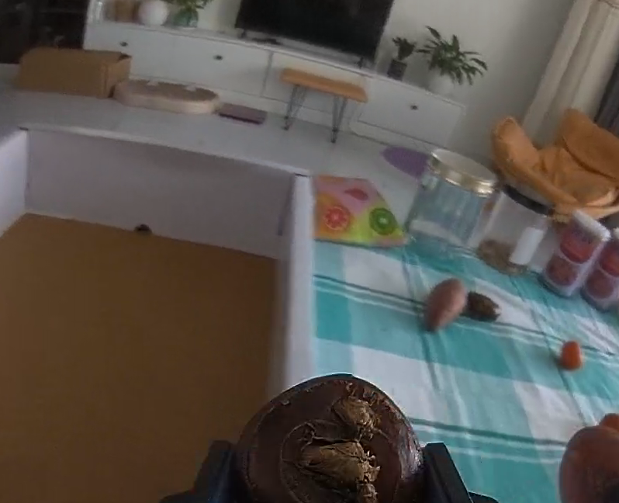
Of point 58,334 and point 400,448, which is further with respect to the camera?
point 58,334

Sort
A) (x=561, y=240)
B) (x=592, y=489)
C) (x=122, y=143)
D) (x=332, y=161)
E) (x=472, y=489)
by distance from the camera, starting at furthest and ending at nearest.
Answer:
(x=332, y=161) → (x=561, y=240) → (x=122, y=143) → (x=472, y=489) → (x=592, y=489)

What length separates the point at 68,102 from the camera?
233.6 cm

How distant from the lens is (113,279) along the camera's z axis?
1.329ft

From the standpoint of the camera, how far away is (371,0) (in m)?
2.58

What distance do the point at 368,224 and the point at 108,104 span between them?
2296 mm

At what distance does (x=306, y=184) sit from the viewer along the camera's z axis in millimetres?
448

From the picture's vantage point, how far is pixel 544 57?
2681 millimetres

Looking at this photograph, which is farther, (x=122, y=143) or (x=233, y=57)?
(x=233, y=57)

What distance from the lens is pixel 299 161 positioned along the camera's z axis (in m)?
2.25

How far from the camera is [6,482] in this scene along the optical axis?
219 millimetres

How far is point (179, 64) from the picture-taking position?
8.681ft

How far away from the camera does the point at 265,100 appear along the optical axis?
9.013 feet

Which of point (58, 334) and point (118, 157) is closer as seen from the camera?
point (58, 334)

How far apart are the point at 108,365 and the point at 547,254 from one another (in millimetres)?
630

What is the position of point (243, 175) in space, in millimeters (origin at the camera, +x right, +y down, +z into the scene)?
(-63, -74, 456)

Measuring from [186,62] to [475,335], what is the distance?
2.63 m

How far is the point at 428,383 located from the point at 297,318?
0.19m

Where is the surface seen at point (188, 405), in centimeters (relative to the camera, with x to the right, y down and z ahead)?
(-8.5, 10.5, 31.3)

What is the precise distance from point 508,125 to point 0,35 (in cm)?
311.4

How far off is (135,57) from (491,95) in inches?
86.70

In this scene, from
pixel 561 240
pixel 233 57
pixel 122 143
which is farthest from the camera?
pixel 233 57

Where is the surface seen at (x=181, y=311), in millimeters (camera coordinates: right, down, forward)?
(-108, 49, 393)
